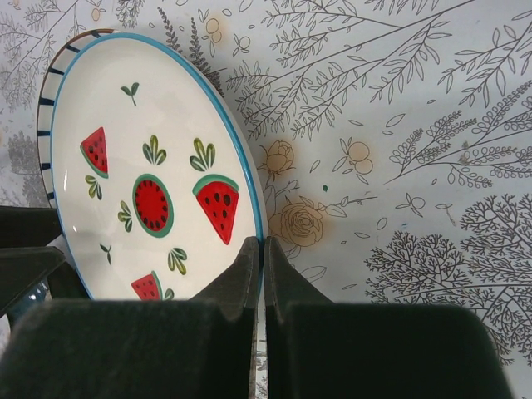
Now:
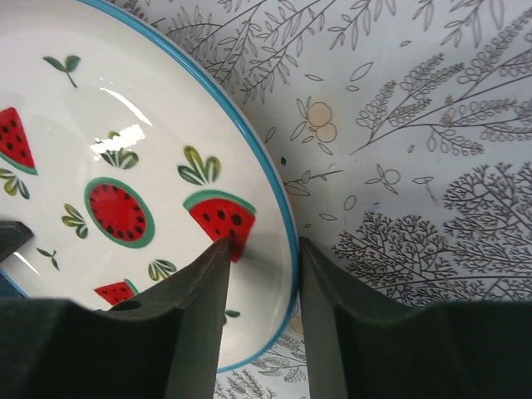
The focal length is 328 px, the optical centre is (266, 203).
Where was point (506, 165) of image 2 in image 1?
[510, 195]
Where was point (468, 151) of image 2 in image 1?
[480, 184]
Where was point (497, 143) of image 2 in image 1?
[502, 179]
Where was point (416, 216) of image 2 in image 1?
[438, 235]
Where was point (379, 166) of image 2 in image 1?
[407, 194]
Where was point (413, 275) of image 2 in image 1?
[434, 284]
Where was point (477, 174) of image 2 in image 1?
[487, 203]
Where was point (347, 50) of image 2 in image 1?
[384, 103]
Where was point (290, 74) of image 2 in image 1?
[335, 119]
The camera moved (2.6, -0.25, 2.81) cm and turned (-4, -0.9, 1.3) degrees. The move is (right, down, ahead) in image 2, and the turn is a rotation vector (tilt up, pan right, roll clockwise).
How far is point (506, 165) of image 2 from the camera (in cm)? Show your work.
Same point in image 1: (510, 195)
Lens distortion: small
Without the rotation = (510, 195) rotated by (4, 0.9, -1.3) degrees = (519, 166)
Shift in x = 519 − 506 = 13 px
Pixels from centre = 519 − 266 = 253 px
Depth = (focal length × move right − pixels from centre × move ahead) / shift = (328 × 2.6 − 253 × 2.81) / 13 = (852.8 − 710.93) / 13 = 141.87 / 13 = 10.9 cm
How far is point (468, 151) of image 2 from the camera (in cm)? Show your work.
Same point in image 1: (480, 184)
Lens distortion: small
Without the rotation = (480, 184) rotated by (4, 0.9, -1.3) degrees = (488, 156)
Shift in x = 488 − 468 = 20 px
Pixels from centre = 488 − 266 = 222 px
Depth = (focal length × move right − pixels from centre × move ahead) / shift = (328 × 2.6 − 222 × 2.81) / 20 = (852.8 − 623.82) / 20 = 228.98 / 20 = 11.4 cm
